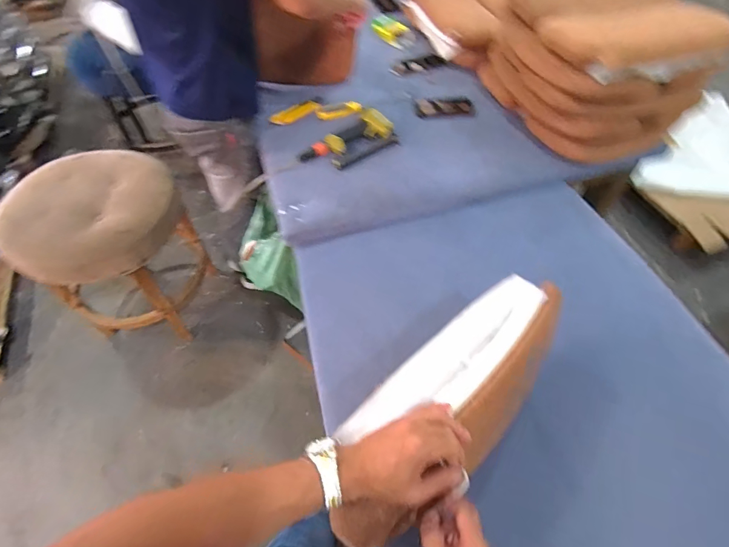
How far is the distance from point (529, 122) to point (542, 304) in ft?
2.182

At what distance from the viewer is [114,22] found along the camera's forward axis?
5.537 ft

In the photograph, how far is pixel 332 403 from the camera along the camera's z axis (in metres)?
0.706

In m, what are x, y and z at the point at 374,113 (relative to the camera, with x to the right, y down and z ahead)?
(0.029, -0.425, 1.042)

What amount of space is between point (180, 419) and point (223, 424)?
14.3cm

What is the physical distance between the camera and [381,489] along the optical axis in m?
0.417

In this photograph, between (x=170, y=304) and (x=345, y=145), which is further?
(x=170, y=304)

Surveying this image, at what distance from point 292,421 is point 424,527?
1.101m

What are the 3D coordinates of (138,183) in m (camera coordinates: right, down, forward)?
(-0.662, -0.269, 1.213)

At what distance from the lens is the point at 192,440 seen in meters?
1.425

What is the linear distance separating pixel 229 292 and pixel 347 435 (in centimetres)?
132.0

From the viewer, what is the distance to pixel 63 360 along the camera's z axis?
158.7 cm

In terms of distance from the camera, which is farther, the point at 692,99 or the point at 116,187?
the point at 116,187

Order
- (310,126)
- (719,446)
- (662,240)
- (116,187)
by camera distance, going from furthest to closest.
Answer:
(662,240) > (116,187) > (310,126) > (719,446)

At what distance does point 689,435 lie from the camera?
2.173 ft

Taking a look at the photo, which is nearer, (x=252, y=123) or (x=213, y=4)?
(x=213, y=4)

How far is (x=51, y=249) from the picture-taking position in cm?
111.9

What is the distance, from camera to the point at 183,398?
1467 millimetres

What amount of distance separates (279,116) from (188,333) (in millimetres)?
991

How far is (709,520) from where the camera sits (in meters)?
0.585

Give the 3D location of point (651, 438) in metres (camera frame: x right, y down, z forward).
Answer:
(0.486, 0.278, 0.659)

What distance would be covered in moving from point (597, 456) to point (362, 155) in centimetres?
77.7

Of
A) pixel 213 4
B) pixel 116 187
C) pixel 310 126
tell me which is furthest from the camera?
pixel 116 187
